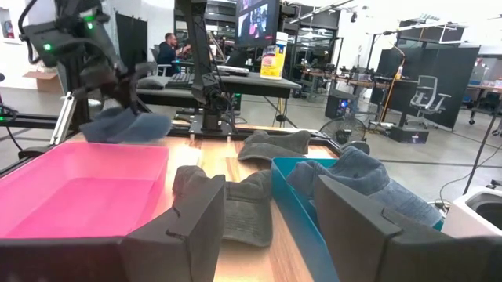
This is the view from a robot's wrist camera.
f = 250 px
the blue bin located at <296, 208> camera depth ... 35.2 cm
the blue bin located at <296, 208> vert. offset from the tool axis, wrist cam ... down by 15.4 cm
left or right from the fingertips to the blue bin located at <296, 208> ... right
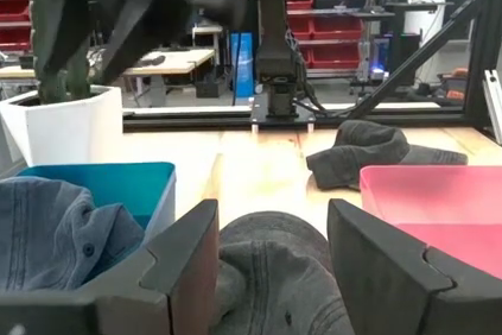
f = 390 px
the blue bin located at <133, 184> camera depth ... 46.1 cm
the blue hat located at <17, 233> vert. offset from the tool axis, wrist cam ... down by 11.7 cm
left or right from the fingertips to the blue hat located at <17, 233> ... left
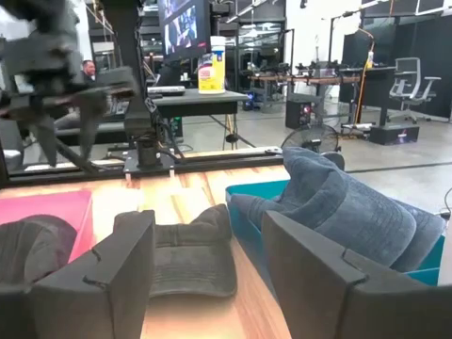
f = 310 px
the blue bin located at <266, 189> camera depth ... 48.9 cm
the brim located at <195, 271> vert. offset from the tool axis, wrist cam ... down by 16.5 cm
left or right from the fingertips to the blue bin located at <266, 189> ... right
